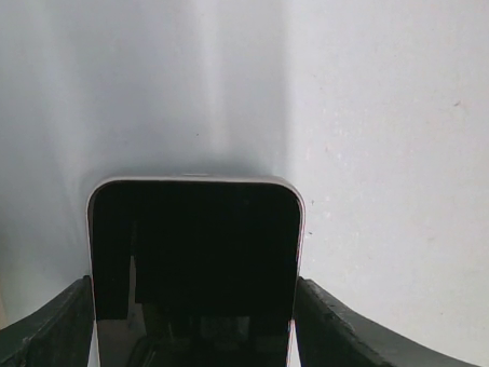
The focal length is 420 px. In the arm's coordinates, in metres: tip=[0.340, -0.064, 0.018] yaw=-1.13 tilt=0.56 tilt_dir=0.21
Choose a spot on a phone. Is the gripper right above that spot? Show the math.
Phone: pixel (195, 254)
Where the gripper would land: (196, 290)
Offset right in the picture ≈ 0.000 m
Offset up in the picture ≈ 0.014 m
Picture right, in the arm's axes = (cos(yaw), sin(yaw)) = (cos(-1.13), sin(-1.13)) = (0.427, -0.904)
Picture up, in the arm's axes = (-sin(yaw), cos(yaw)) = (0.904, 0.427)
Move = offset right × picture right + offset up × picture up = 0.000 × (0.427, -0.904) + 0.014 × (0.904, 0.427) = (0.013, 0.006) m
Target = tip + move = (0.340, -0.064) + (0.013, 0.006) = (0.353, -0.058) m
Distance to move = √(0.013² + 0.006²) = 0.014 m
Lined up (within 0.02 m)? 0.014 < 0.02, so yes
